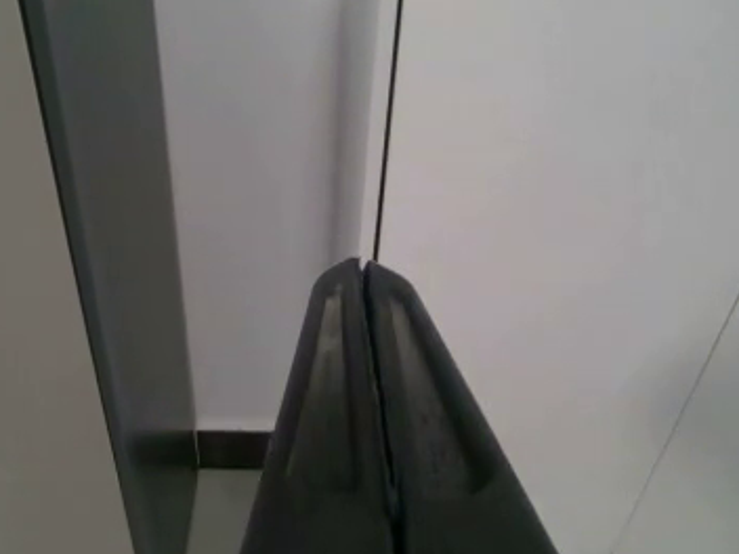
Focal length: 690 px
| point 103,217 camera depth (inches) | 18 |
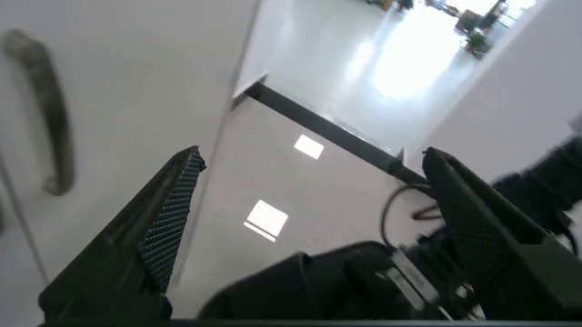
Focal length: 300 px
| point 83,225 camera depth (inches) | 9 |
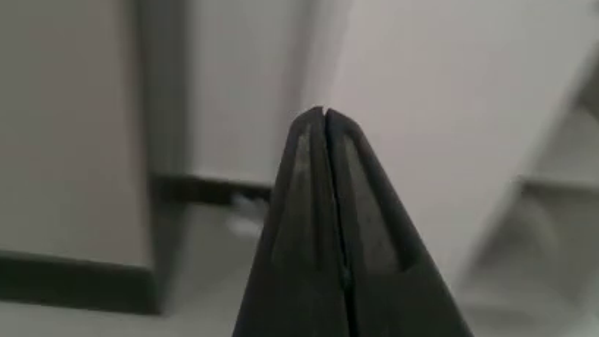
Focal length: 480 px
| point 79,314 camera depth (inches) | 32 |
